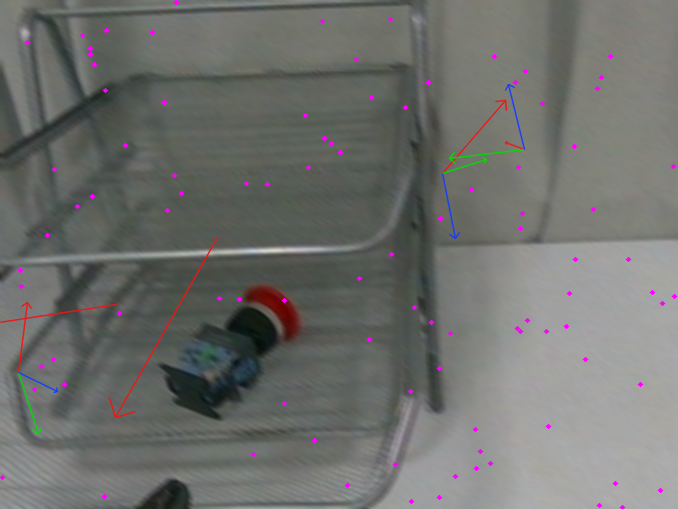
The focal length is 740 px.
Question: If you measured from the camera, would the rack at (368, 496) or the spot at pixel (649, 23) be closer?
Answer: The rack at (368, 496)

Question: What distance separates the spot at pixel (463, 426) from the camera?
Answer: 0.510 m

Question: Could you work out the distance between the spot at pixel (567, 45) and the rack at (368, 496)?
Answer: 0.492 m

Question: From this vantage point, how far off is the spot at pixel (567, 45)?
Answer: 0.660 m

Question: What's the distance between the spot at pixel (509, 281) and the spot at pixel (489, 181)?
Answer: 0.101 m

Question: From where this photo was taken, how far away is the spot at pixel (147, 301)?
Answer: 0.696 m

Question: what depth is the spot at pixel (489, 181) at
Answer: 0.715 m

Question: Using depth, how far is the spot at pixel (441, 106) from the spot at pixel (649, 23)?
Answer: 0.193 m

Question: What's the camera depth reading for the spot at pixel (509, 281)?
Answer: 0.688 m

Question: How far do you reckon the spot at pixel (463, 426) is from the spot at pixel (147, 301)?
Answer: 0.330 m

